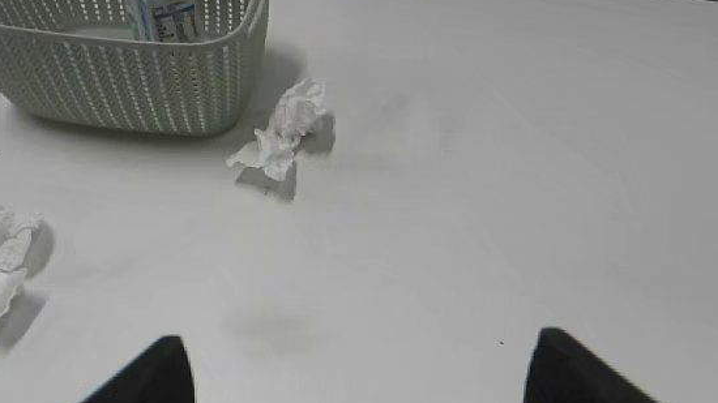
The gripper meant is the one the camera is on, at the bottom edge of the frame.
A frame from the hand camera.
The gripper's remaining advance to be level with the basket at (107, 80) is 0.33 metres.
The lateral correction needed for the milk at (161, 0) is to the left.
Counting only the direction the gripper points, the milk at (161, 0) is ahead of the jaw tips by 0.38 metres.
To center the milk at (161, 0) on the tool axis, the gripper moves 0.13 metres to the left and 0.05 metres up.
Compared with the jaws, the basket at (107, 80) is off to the left.
